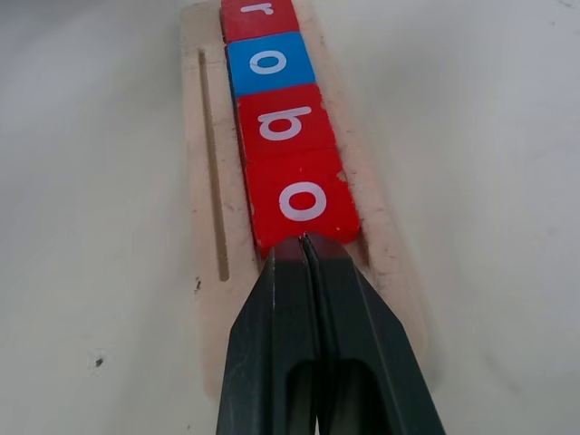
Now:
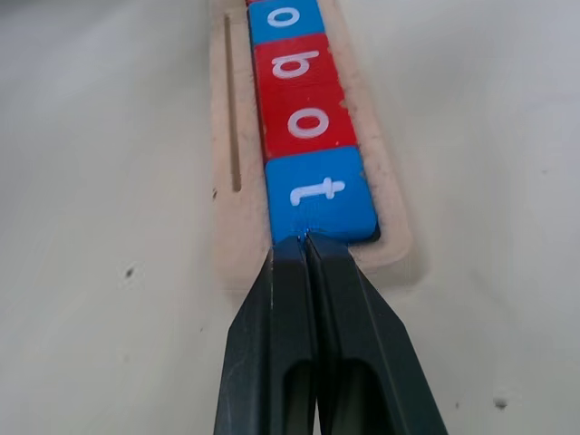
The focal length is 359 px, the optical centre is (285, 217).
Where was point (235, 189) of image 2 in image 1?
[221, 278]
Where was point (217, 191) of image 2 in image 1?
[200, 281]
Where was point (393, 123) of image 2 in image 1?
[394, 181]
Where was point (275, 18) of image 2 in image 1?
[259, 63]
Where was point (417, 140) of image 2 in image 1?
[421, 203]
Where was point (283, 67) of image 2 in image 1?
[271, 126]
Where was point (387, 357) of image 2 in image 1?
on the gripper
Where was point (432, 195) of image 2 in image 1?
[444, 270]
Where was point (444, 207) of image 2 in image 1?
[457, 284]
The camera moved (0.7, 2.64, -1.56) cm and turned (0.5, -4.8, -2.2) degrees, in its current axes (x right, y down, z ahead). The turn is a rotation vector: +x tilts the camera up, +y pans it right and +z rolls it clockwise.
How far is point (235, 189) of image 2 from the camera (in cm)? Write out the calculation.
Match in image 1: (221, 278)
Lens distortion: small
Without the rotation = (221, 278) rotated by (-0.5, 4.8, 2.2) degrees = (249, 279)
Parallax in y = 279 - 189 = 90 px
Pixels from centre = 279 - 217 = 62 px
Depth = (focal length * move down - pixels from centre * move ahead) / parallax = (359 * 2.64 - 62 * (-1.56)) / 90 = (947.76 - (-96.72)) / 90 = 1044.48 / 90 = 11.6 cm
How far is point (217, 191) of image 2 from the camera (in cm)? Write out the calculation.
Match in image 1: (200, 281)
Lens distortion: small
Without the rotation = (200, 281) rotated by (-0.5, 4.8, 2.2) degrees = (229, 280)
Parallax in y = 280 - 191 = 89 px
Pixels from centre = 280 - 217 = 63 px
Depth = (focal length * move down - pixels from centre * move ahead) / parallax = (359 * 2.64 - 63 * (-1.56)) / 89 = (947.76 - (-98.28)) / 89 = 1046.04 / 89 = 11.8 cm
